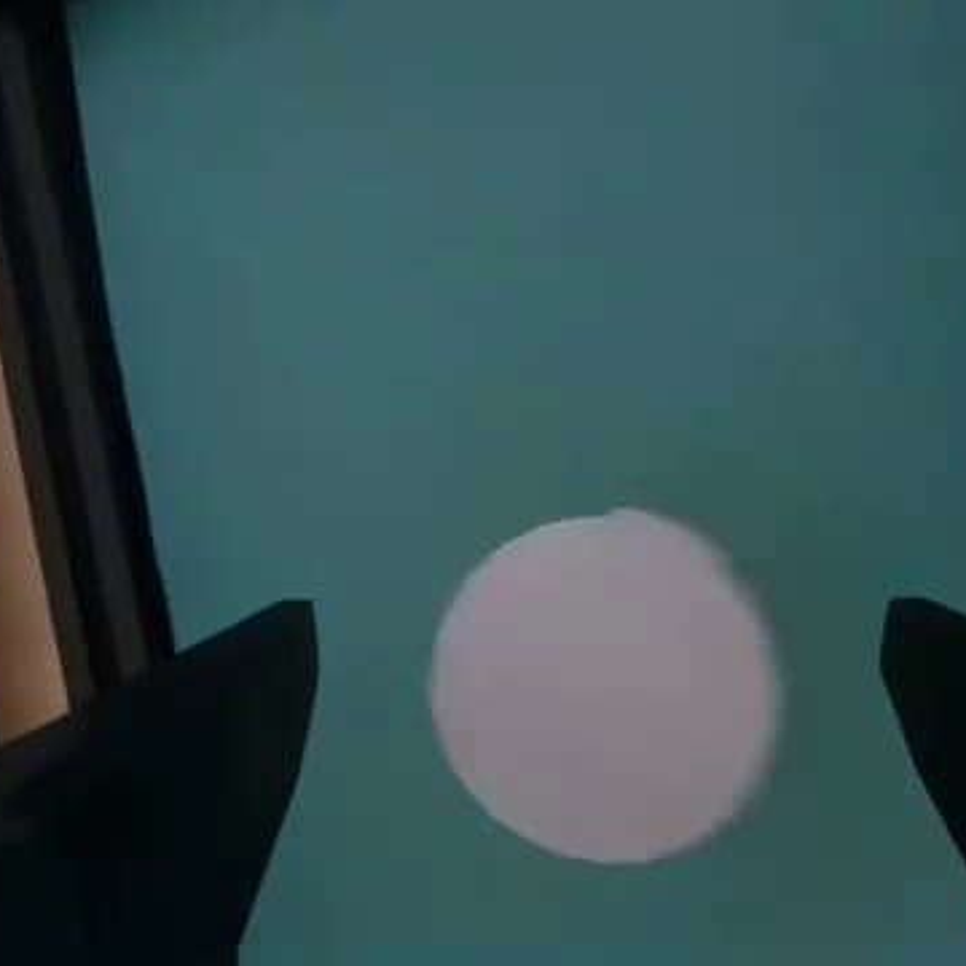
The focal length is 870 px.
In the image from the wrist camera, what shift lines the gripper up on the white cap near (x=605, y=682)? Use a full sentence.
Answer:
To point right at the white cap near (x=605, y=682), I need to shift 0.000 m to the left and 0.003 m down.
